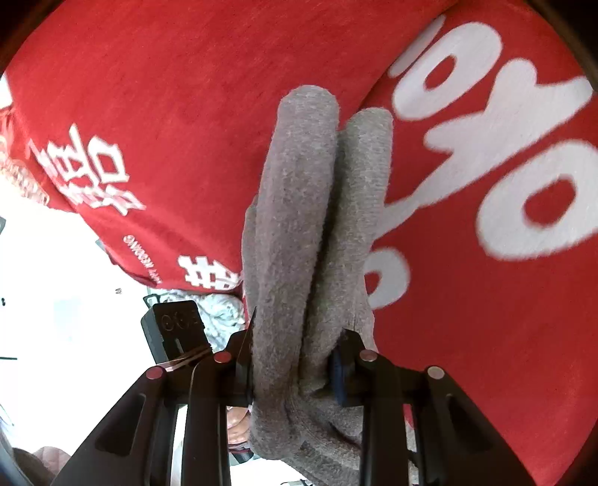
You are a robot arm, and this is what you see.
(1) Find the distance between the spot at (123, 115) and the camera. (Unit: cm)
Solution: 18.2
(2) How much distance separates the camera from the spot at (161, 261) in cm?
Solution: 69.3
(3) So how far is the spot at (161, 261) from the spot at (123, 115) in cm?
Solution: 59.6
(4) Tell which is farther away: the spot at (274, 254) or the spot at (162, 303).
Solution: spot at (162, 303)
